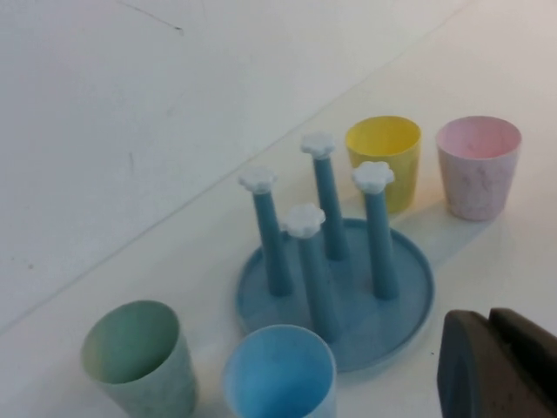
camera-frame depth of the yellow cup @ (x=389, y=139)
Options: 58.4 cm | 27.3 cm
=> 58.4 cm
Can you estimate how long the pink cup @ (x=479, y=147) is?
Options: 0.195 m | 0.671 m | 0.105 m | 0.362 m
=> 0.105 m
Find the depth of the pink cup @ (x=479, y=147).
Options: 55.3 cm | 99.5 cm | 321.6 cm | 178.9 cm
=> 55.3 cm
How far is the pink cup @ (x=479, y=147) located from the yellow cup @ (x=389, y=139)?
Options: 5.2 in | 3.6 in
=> 3.6 in
